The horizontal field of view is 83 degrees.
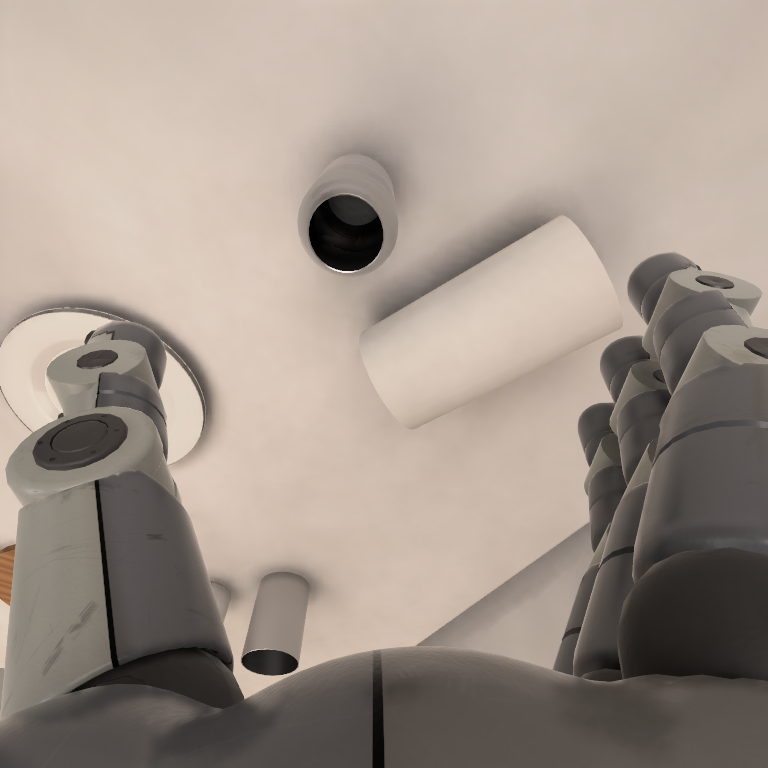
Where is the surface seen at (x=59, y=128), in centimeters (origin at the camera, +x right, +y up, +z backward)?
(-31.9, 25.1, -42.4)

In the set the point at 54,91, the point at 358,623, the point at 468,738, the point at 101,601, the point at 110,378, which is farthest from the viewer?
the point at 358,623

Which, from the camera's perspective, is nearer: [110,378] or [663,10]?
[110,378]

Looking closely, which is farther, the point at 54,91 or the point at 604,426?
the point at 54,91

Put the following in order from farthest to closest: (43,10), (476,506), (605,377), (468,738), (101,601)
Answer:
(476,506)
(43,10)
(605,377)
(101,601)
(468,738)

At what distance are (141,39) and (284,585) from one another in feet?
2.656

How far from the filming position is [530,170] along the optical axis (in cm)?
44.7

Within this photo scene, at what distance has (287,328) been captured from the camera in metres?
0.546

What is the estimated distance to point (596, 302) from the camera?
1.279 ft

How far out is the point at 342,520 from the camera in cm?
75.1

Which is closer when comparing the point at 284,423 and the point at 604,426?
the point at 604,426

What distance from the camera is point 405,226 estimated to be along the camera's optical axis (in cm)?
47.7

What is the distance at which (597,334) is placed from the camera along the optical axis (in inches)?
16.47

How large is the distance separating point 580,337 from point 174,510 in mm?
407

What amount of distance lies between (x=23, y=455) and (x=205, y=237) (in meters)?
0.448

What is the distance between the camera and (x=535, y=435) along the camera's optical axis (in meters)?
0.646

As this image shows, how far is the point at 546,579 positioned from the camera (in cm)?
85.0

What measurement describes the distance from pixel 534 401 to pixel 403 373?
0.261 meters

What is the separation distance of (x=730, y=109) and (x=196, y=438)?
72.5 centimetres

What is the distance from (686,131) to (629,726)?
0.560 metres

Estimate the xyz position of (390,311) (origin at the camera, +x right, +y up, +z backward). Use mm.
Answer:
(8, 90, -533)

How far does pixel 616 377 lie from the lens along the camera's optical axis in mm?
146

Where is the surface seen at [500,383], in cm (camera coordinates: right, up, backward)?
(12.2, 0.1, -45.2)
